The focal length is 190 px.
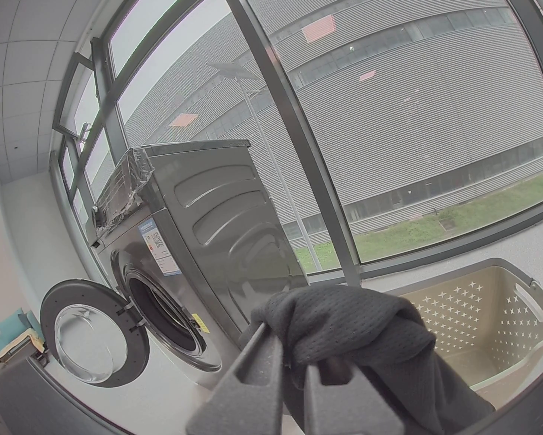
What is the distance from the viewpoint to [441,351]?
1.229 ft

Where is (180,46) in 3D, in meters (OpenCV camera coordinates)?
(-0.637, -1.131, 0.956)

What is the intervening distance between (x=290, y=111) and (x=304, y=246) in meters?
0.730

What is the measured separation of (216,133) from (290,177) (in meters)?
0.527

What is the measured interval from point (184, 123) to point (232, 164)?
0.924 metres

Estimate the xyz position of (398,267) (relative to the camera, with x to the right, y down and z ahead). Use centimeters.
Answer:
(64.8, 26.5, 85.8)

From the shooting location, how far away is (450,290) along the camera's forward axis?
0.324m

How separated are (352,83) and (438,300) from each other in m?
0.910

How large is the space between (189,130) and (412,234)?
1.471 meters

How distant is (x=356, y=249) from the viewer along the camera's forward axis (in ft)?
3.300

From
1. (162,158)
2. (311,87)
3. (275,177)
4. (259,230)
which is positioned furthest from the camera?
(275,177)

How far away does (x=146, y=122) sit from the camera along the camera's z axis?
1.312 m

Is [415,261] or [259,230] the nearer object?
[259,230]

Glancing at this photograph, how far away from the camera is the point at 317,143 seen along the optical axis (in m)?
0.894

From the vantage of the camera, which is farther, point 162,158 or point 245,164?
point 245,164

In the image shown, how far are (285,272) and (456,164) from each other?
93.1 cm

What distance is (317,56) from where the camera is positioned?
0.735m

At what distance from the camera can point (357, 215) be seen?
95.0 centimetres

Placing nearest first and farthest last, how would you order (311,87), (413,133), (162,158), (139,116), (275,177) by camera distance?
(162,158) < (413,133) < (311,87) < (275,177) < (139,116)

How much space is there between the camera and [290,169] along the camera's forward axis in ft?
3.180

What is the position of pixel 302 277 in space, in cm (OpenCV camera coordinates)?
(10.8, 21.4, 67.3)

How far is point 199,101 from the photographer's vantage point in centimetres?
105.1
